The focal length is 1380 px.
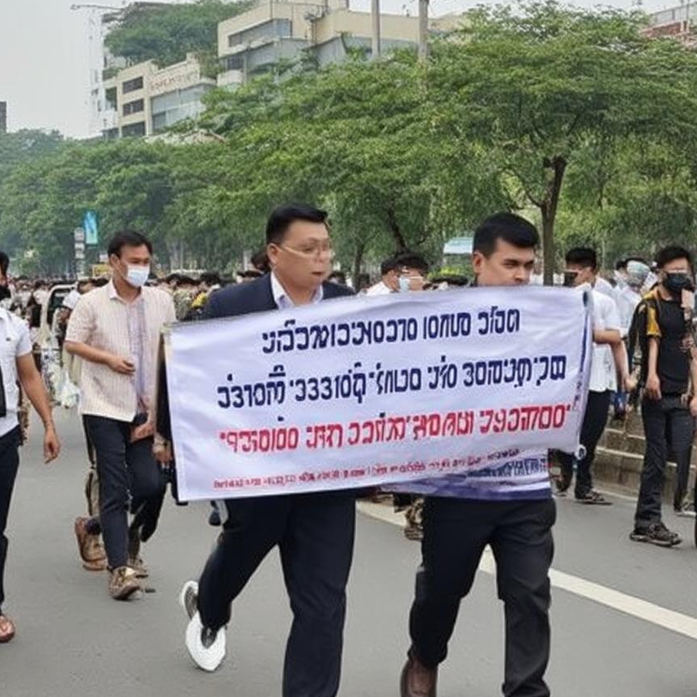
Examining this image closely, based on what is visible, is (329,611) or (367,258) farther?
(367,258)

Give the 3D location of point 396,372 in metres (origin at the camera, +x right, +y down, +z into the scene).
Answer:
(0.16, 0.08, 4.57)

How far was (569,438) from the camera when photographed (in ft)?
15.1

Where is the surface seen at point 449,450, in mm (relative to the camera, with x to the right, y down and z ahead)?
(332, 334, 4519)

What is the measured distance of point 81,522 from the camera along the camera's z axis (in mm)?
7526

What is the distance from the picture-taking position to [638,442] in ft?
35.5

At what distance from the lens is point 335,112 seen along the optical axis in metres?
23.0

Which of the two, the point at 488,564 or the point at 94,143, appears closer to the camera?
the point at 488,564

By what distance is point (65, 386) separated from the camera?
10935mm

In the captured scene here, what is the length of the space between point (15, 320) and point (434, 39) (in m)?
18.9

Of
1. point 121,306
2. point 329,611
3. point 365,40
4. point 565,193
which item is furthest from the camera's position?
point 365,40

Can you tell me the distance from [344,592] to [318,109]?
66.3ft

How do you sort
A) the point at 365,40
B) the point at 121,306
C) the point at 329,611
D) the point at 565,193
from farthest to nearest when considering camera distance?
1. the point at 365,40
2. the point at 565,193
3. the point at 121,306
4. the point at 329,611

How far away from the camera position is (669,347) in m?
8.45

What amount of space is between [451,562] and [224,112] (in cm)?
3343

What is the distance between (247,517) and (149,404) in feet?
7.40

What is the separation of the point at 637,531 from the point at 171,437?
4.48 meters

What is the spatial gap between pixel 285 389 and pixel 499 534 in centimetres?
85

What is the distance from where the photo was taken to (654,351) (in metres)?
8.40

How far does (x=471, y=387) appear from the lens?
4577 millimetres

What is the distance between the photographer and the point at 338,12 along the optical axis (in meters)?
74.1

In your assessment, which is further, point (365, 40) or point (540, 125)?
point (365, 40)

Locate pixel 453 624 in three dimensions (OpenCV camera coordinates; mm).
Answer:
(360, 947, 4709)
